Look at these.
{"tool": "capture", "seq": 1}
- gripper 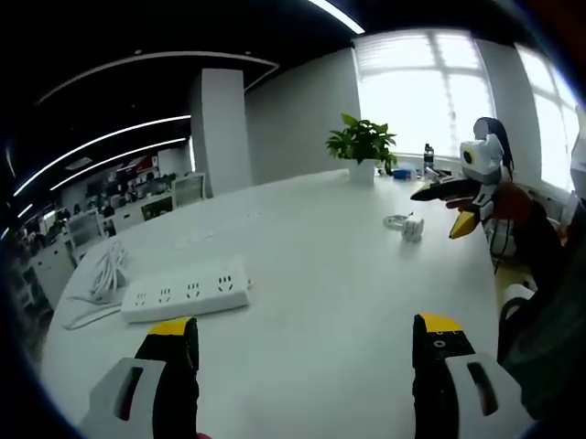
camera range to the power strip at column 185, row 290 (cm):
21
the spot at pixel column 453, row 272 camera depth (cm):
22
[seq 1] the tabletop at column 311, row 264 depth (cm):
29
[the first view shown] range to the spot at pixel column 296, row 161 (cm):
316
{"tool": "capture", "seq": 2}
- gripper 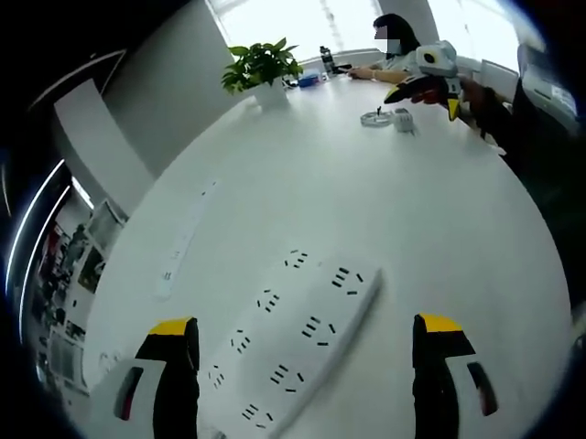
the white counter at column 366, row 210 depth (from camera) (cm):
22
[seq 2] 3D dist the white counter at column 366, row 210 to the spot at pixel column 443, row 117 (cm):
36
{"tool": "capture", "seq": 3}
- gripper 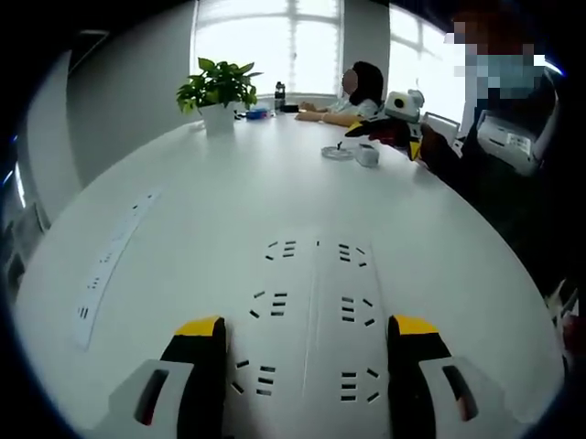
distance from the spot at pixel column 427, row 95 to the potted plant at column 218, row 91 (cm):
267
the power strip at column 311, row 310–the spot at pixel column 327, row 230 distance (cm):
11
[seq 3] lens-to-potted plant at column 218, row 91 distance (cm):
55
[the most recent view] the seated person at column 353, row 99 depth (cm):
86
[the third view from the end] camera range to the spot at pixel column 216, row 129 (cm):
257
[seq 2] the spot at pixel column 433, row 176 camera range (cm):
21
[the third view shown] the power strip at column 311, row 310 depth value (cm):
10
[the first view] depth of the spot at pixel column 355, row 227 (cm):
41
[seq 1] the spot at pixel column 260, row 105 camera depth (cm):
327
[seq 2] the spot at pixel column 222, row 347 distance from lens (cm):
14
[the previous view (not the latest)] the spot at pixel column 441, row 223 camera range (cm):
17
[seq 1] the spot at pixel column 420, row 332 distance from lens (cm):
8
